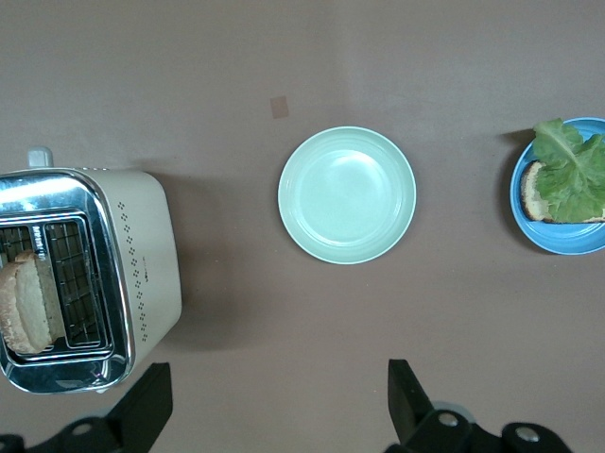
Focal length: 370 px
Query: Find the displacement vector from the gripper fingertips to the toaster, in m, with components along the camera axes, x right, y forward, z up.
Result: (-0.205, 0.214, 0.071)
